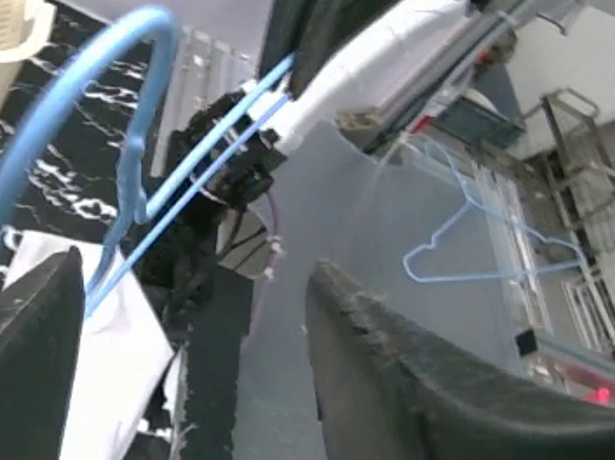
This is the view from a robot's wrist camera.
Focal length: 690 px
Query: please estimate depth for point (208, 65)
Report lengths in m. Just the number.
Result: 0.839
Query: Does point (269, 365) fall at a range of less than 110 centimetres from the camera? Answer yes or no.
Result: yes
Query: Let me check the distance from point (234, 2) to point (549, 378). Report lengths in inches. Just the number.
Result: 23.6
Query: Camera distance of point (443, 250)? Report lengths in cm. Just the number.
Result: 92.6
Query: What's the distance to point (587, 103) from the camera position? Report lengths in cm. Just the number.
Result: 284.8
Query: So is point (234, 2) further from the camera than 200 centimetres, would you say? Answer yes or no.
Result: no
